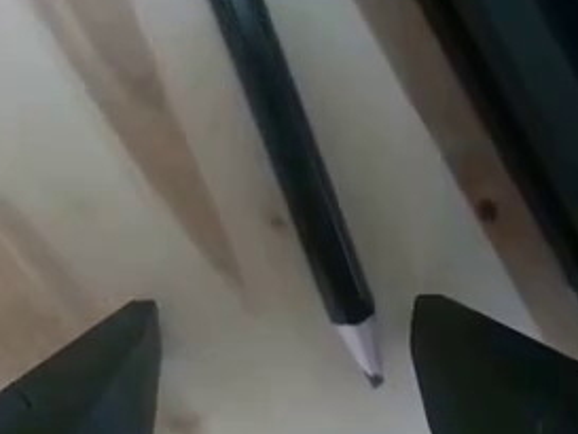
Point 7,85 appears at a camera distance of 9.8 cm.
Measured from the camera, the dark edge rail at 538,94 is 10.5 cm away.
Looking through the camera, point 521,322 is about 11.7 cm away.
